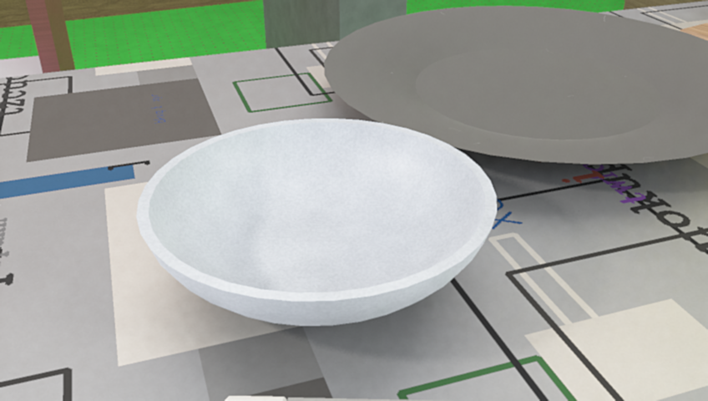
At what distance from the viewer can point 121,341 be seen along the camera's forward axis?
0.179 m

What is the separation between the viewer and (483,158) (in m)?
0.264

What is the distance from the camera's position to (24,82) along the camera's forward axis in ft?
1.090

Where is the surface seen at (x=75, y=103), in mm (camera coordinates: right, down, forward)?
(-121, -42, 311)

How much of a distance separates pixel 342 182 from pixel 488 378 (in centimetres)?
8.8

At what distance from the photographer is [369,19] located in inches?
65.81

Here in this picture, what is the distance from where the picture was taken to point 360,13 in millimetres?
1657

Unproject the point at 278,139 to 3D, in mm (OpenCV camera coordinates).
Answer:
(-25, -20, 233)

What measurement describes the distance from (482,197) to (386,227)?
0.035 metres

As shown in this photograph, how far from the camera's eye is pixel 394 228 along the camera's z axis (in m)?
0.216

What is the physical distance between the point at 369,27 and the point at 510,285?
19.4 cm

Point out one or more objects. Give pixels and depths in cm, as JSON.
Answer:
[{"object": "bowl", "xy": [316, 219], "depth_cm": 22.0}]

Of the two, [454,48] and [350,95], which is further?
[454,48]

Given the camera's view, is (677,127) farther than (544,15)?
No

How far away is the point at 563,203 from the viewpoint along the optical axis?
236 mm

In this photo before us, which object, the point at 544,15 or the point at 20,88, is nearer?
the point at 20,88

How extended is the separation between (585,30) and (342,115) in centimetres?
14.8

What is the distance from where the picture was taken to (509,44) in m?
0.361
